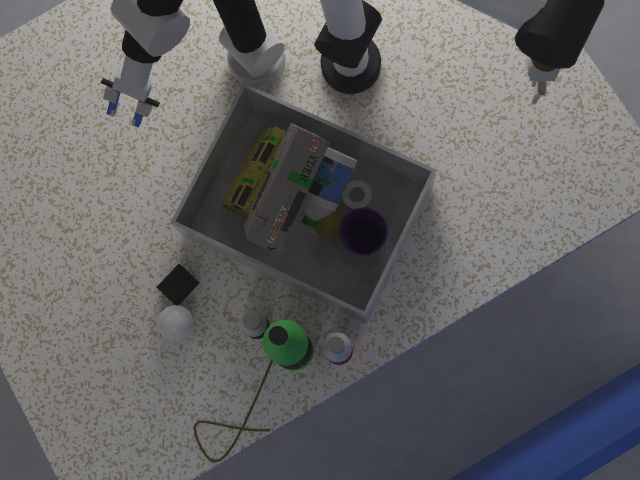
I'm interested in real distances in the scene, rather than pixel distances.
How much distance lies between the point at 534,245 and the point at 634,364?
2.340ft

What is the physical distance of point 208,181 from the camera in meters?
1.89

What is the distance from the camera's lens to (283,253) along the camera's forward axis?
74.75 inches

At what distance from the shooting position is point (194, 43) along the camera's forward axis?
2.00 meters

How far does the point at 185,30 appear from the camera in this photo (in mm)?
1605

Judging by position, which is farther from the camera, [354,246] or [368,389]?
[368,389]

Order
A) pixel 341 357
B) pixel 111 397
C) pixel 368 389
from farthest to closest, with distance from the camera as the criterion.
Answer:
pixel 368 389 > pixel 111 397 > pixel 341 357

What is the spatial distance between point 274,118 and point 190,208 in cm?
25.7

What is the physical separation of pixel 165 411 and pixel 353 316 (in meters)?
0.40

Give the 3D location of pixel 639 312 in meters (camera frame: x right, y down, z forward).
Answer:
(0.795, 0.180, 2.435)

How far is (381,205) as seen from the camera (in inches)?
75.01

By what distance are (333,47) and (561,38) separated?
0.54 m

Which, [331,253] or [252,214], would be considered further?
[331,253]

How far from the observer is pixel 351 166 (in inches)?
70.41

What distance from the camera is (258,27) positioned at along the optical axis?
177.8cm

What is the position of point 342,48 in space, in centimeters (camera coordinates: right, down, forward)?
(4.0, -34.2, 174.9)

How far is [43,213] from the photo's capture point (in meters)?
1.95
